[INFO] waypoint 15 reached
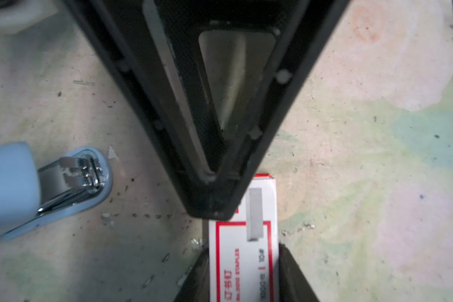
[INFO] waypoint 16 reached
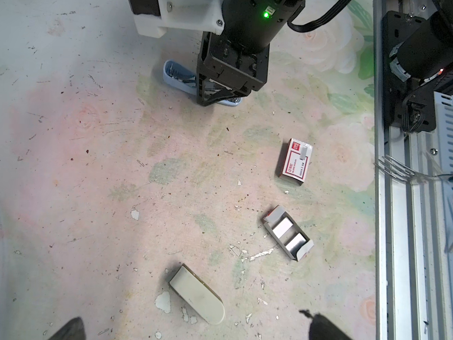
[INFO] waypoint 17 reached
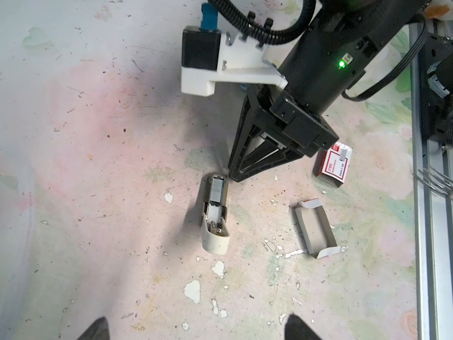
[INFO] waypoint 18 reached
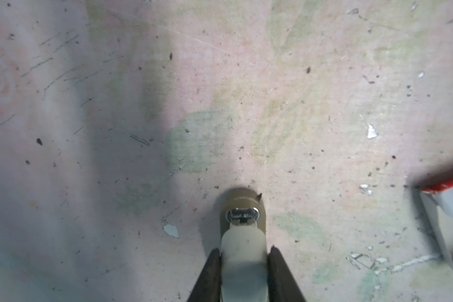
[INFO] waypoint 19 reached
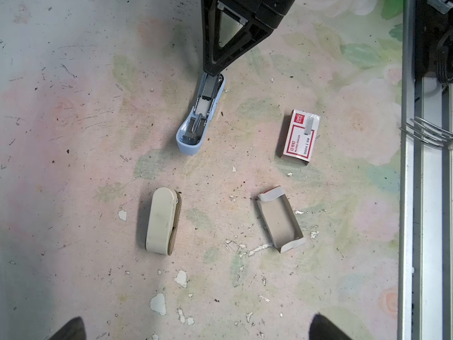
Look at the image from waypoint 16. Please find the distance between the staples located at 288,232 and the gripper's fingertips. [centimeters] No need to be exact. My estimate: 22 centimeters.
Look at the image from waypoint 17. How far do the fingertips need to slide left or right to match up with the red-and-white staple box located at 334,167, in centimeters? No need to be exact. Approximately 18 centimeters to the right.
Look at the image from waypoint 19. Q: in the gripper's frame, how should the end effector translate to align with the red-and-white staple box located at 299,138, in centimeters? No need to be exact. Shift 12 centimeters to the right and 3 centimeters up.
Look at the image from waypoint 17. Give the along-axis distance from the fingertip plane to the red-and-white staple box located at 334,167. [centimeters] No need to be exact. It's 21 centimeters.
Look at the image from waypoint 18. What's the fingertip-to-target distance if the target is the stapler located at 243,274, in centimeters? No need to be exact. Close to 1 centimeter.
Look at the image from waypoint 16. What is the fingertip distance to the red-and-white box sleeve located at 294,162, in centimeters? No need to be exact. Distance is 26 centimeters.
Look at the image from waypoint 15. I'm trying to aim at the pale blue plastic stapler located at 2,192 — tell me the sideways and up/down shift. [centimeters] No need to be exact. Shift it 8 centimeters to the left and 4 centimeters up.
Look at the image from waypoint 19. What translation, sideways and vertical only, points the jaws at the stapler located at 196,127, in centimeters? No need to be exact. Roughly 0 centimeters to the right and 4 centimeters up.
